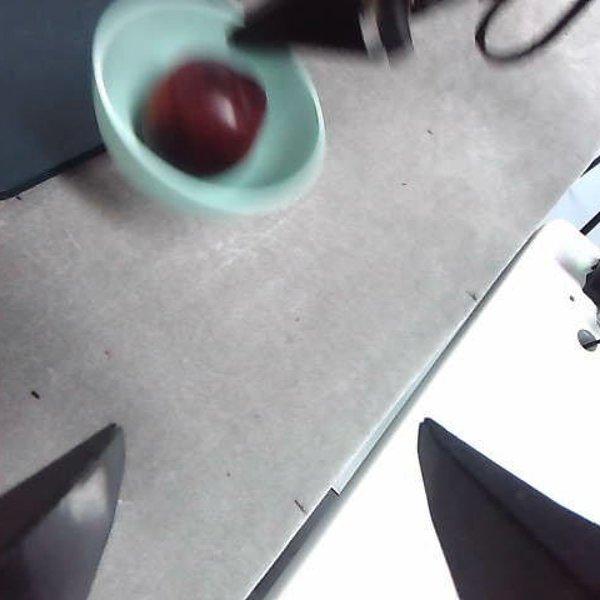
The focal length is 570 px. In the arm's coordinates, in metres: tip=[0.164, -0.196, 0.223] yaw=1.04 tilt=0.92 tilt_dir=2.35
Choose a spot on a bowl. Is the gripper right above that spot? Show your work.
Bowl: at (145, 38)
Going straight down, the gripper lands at: (152, 547)
Gap right in the picture: about -0.042 m
Gap up in the picture: about 0.269 m
Picture right, in the arm's axes = (cos(yaw), sin(yaw)) = (cos(1.04), sin(1.04)) = (0.506, 0.862)
Picture up, in the arm's axes = (-sin(yaw), cos(yaw)) = (-0.862, 0.506)
Move = gap right * picture right + gap up * picture up = -0.042 * (0.506, 0.862) + 0.269 * (-0.862, 0.506) = (-0.253, 0.100) m
Goal = tip + move = (0.164, -0.196) + (-0.253, 0.100) = (-0.089, -0.096) m
Length of the move = sqrt((-0.253)^2 + 0.100^2) = 0.272 m
Lined up (within 0.02 m)? 0.272 >= 0.02, so no
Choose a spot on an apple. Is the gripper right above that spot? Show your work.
Apple: at (206, 109)
Going straight down, the gripper lands at: (152, 547)
Gap right in the picture: about -0.004 m
Gap up in the picture: about 0.210 m
Picture right, in the arm's axes = (cos(yaw), sin(yaw)) = (cos(1.04), sin(1.04)) = (0.506, 0.862)
Picture up, in the arm's axes = (-sin(yaw), cos(yaw)) = (-0.862, 0.506)
Move = gap right * picture right + gap up * picture up = -0.004 * (0.506, 0.862) + 0.210 * (-0.862, 0.506) = (-0.183, 0.103) m
Goal = tip + move = (0.164, -0.196) + (-0.183, 0.103) = (-0.019, -0.093) m
Length of the move = sqrt((-0.183)^2 + 0.103^2) = 0.210 m
Lined up (within 0.02 m)? 0.210 >= 0.02, so no
